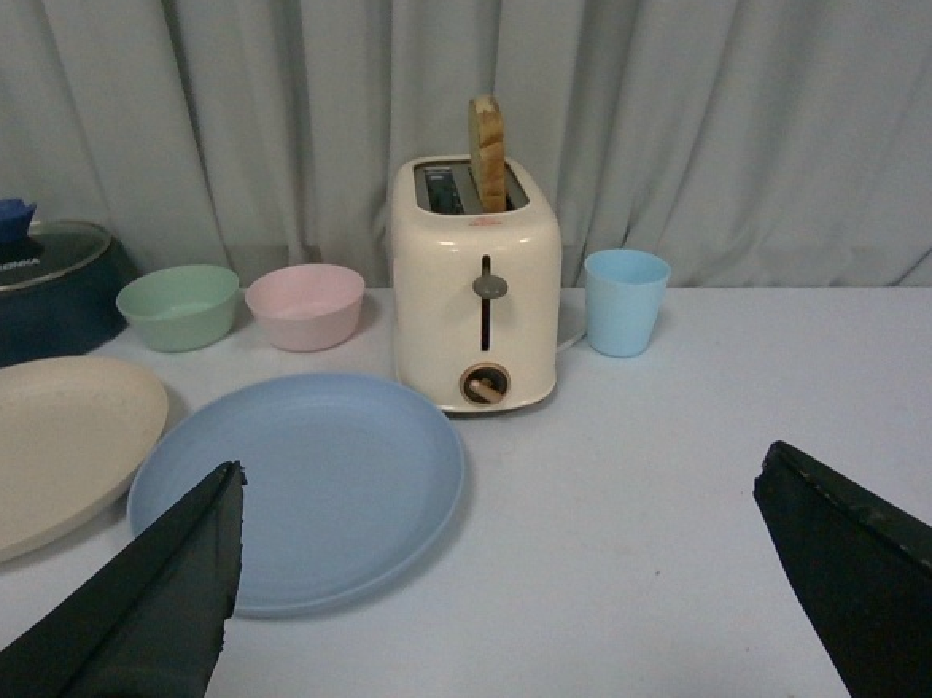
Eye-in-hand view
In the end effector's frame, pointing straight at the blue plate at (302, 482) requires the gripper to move down.
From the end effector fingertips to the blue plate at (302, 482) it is 14.9 inches.
